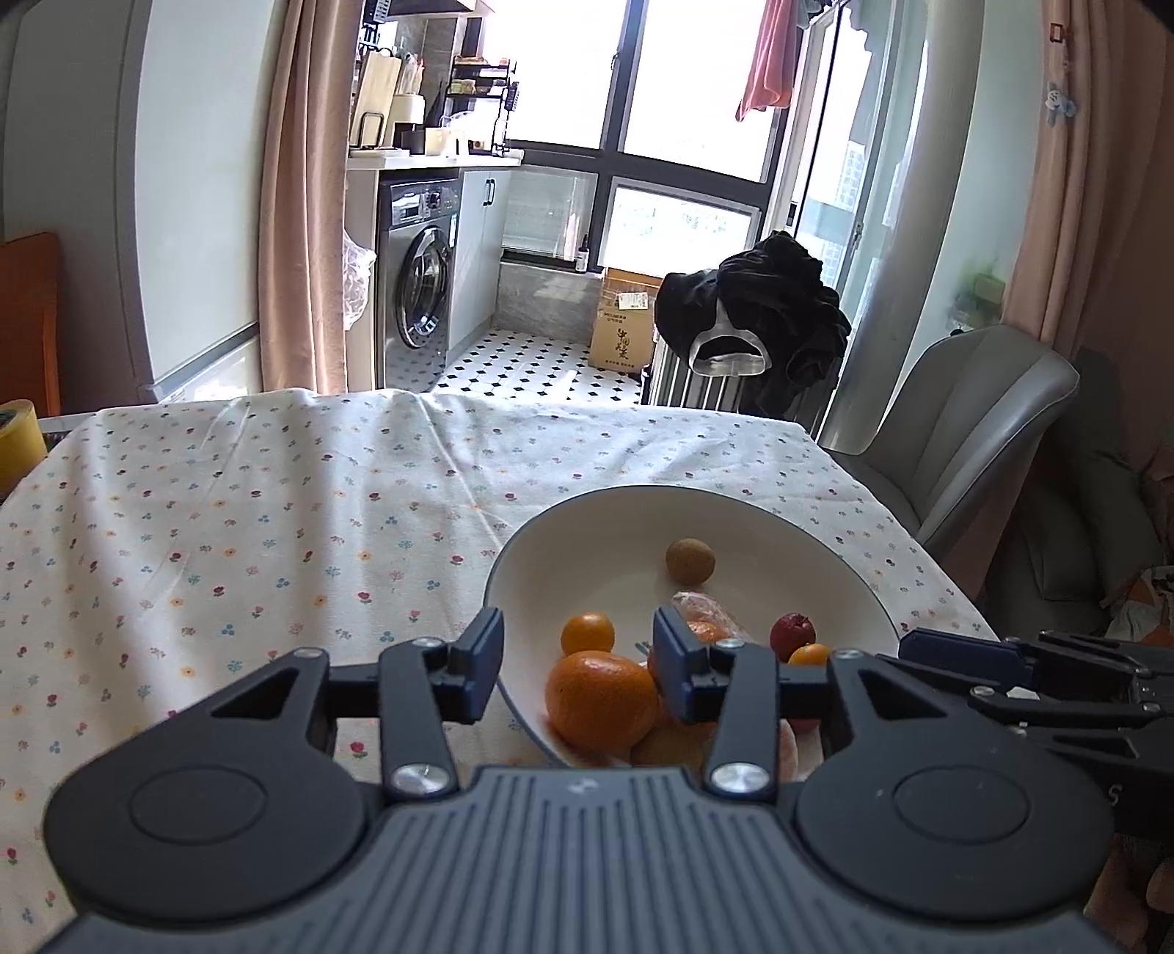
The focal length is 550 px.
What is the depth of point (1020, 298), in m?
0.847
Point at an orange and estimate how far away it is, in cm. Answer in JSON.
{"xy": [601, 700], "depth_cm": 18.5}
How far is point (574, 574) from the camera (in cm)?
27.7
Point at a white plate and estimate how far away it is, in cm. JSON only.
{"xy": [593, 551], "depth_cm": 28.9}
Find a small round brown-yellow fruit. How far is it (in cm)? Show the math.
Location: (690, 561)
Opposite edges: (667, 568), (715, 556)
Size in the image = √((715 - 667)² + (568 - 556)²) = 49 px
Actual size ≈ 2.7 cm
Distance from the camera = focal length × actual size / size in the image = 550 × 2.7 / 49 = 30.3 cm
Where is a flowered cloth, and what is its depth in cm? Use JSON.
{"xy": [181, 544], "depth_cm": 26.2}
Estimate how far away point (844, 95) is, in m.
1.513
